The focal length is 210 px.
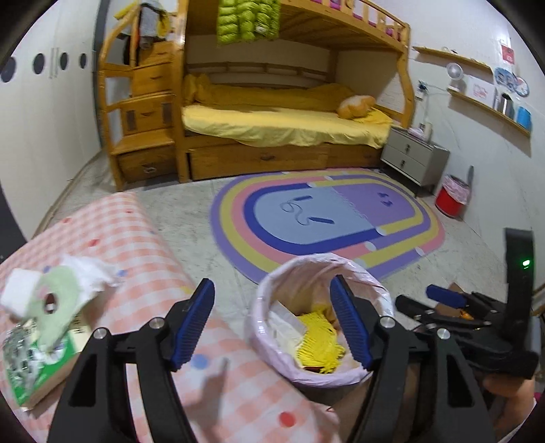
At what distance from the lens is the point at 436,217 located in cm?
114.9

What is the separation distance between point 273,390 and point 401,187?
1.71 meters

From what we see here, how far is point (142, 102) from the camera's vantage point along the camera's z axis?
3.353 feet

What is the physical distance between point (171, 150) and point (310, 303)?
3.790 feet

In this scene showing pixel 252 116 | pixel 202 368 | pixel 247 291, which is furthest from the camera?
pixel 252 116

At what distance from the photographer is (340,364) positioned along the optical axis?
0.34 meters

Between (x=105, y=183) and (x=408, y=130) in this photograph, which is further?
(x=408, y=130)

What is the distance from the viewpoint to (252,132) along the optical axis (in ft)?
3.60

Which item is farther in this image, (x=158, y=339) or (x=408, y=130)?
(x=408, y=130)

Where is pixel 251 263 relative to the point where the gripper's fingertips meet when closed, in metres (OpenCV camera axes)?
(-0.075, 0.087, 0.632)

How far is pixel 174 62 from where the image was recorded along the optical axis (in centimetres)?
72.4

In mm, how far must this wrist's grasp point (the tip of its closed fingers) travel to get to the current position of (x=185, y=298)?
115

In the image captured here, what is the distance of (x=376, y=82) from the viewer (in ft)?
5.46

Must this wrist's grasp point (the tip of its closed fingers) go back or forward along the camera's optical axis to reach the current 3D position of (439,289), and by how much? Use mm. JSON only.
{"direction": "forward", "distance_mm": 53}

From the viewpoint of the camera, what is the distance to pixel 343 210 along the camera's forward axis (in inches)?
42.59

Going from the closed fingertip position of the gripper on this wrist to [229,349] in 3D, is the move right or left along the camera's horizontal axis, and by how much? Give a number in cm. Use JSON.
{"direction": "left", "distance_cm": 3.7}

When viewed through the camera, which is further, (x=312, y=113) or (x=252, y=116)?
(x=312, y=113)

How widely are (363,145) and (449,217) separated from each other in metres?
0.89

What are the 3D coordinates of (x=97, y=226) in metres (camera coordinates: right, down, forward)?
(-0.267, -0.006, 0.238)

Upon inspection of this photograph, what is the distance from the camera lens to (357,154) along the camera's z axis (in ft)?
4.83

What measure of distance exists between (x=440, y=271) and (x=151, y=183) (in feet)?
5.72

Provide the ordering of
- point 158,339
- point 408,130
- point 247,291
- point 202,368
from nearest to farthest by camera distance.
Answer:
point 158,339, point 202,368, point 247,291, point 408,130

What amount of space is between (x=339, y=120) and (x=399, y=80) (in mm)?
894

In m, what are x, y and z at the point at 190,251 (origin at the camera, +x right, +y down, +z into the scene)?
(-0.320, 0.083, 0.780)

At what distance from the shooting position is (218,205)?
101.8cm

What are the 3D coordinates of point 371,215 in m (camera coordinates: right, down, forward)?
(0.552, -0.082, 1.068)

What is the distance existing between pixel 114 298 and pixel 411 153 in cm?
173.9
